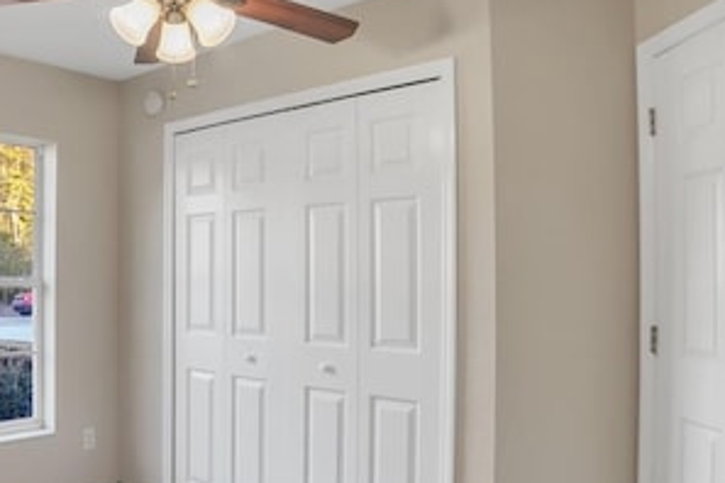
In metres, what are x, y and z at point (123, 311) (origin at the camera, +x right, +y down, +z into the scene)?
(-1.42, 0.41, 3.89)

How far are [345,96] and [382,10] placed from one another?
1.16 ft

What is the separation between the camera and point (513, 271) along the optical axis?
8.83ft

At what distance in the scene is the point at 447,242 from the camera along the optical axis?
9.12 feet

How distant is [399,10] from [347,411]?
1.66 meters

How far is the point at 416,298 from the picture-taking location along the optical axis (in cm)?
287

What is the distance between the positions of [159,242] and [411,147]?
158cm

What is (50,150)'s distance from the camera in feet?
12.0

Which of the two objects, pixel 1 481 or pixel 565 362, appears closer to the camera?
pixel 565 362

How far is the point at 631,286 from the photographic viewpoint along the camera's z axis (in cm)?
274

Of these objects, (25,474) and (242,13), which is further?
(25,474)

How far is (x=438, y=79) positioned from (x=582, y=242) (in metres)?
0.82

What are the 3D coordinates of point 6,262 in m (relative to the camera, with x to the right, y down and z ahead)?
(-1.93, 0.10, 3.46)

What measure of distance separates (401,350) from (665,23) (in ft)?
4.71

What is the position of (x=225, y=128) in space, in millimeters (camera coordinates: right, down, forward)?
(-706, -568, 3519)

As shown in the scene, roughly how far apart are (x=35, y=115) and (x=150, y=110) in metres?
0.62

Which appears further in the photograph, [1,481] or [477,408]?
[1,481]

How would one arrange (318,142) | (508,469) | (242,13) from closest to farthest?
(242,13)
(508,469)
(318,142)

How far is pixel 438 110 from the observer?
113 inches

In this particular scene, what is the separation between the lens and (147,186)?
382cm

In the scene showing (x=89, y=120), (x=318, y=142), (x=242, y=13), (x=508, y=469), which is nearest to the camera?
(x=242, y=13)

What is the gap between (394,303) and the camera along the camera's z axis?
292 cm

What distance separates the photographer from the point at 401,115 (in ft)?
9.72
